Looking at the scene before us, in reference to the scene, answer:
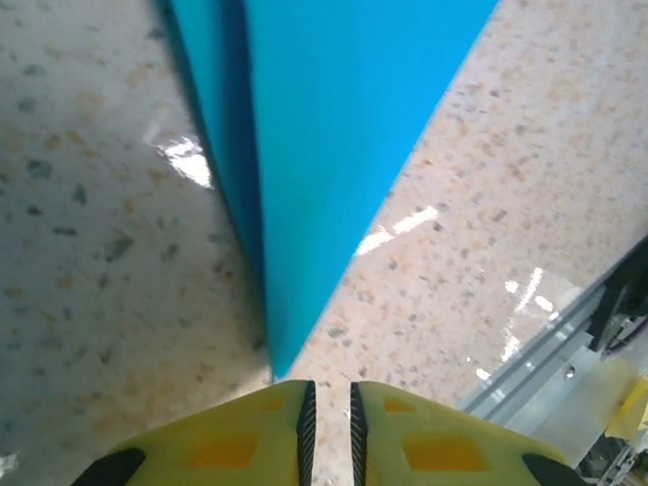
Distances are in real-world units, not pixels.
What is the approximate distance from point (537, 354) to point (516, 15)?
202 millimetres

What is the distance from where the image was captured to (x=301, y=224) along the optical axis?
0.087 metres

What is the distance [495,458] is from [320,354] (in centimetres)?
5.7

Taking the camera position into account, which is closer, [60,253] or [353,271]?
[60,253]

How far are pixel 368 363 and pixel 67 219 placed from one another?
0.093m

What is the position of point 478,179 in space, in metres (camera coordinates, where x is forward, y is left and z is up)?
(0.125, -0.043, 0.017)

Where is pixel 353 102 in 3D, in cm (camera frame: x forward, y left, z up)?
(8.2, -0.5, 2.5)

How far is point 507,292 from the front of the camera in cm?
17.9

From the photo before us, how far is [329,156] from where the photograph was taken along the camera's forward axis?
0.084m

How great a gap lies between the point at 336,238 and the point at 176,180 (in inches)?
1.49

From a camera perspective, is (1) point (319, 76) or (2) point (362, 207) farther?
(2) point (362, 207)

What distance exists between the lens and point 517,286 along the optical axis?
18.3cm

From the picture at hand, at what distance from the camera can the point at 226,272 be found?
82 millimetres

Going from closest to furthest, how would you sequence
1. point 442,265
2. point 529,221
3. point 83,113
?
point 83,113 < point 442,265 < point 529,221

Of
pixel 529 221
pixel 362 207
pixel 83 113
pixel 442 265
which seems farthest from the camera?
pixel 529 221

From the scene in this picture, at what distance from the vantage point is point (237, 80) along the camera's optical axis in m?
0.066

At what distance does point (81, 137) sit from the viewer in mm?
56

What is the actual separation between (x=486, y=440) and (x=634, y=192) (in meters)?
0.228

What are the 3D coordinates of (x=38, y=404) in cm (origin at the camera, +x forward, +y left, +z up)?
(6.9, 4.3, -2.5)

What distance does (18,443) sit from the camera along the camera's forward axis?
2.76 inches

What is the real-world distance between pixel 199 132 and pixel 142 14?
1.7 centimetres

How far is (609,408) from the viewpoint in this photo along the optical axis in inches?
25.48

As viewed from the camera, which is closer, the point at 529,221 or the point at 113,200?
the point at 113,200
